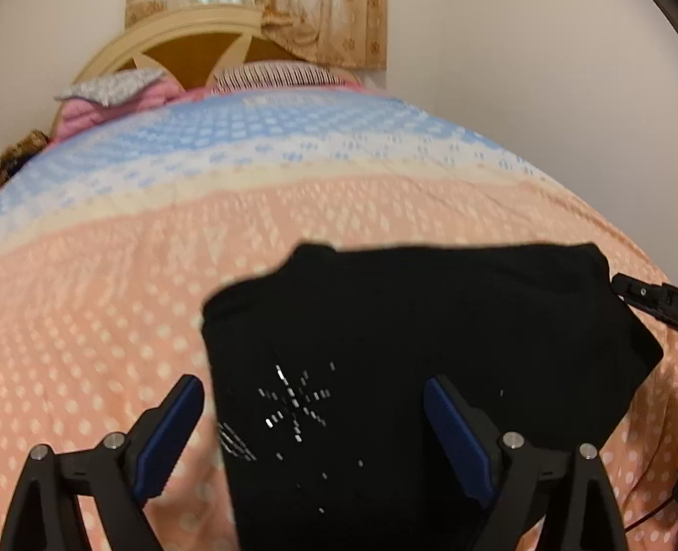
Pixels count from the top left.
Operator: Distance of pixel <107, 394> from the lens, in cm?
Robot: 13.5
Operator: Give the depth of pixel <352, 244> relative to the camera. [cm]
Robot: 24.8
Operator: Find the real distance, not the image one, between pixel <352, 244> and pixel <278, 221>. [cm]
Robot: 7.6
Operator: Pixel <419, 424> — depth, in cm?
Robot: 11.3
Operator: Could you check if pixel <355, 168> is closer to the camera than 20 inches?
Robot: Yes
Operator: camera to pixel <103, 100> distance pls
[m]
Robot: 0.765
